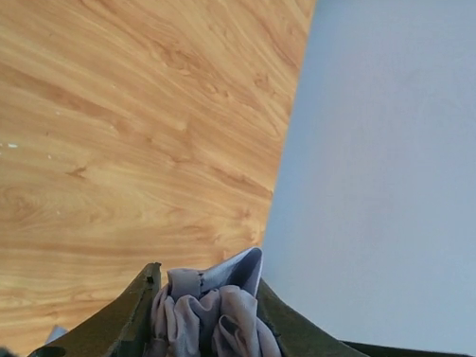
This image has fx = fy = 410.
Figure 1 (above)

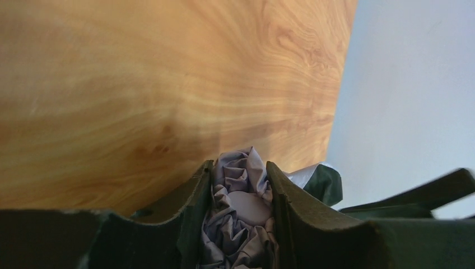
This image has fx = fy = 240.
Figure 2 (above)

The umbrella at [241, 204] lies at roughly 4 inches from the camera.
